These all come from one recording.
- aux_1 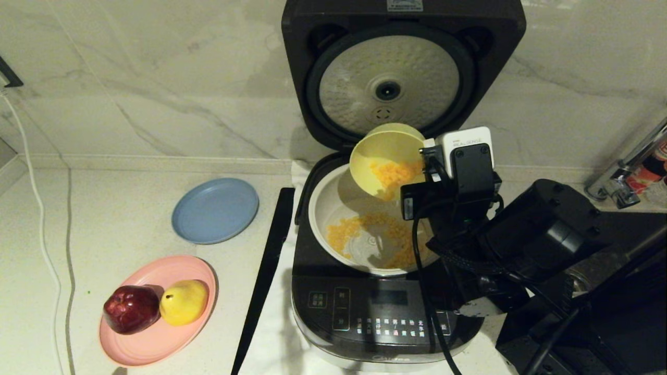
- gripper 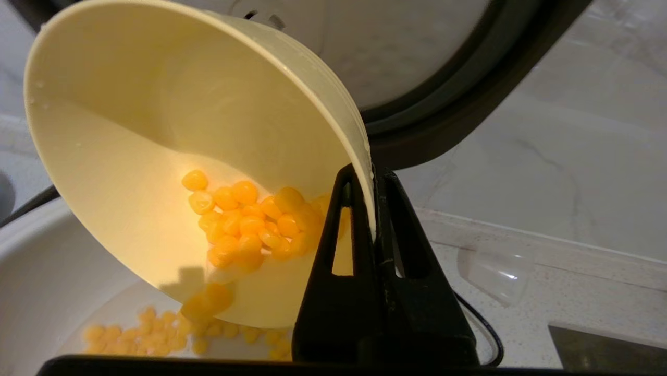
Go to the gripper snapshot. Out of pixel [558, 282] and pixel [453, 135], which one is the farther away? pixel [558, 282]
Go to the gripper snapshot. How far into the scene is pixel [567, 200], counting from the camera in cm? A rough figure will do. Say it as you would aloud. forty centimetres
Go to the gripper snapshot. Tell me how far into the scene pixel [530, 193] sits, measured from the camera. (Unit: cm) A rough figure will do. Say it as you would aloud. forty-one centimetres
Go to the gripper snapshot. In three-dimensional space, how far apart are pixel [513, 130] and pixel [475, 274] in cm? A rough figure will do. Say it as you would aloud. eighteen centimetres
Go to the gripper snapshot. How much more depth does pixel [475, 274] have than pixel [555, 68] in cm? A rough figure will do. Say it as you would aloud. ten centimetres
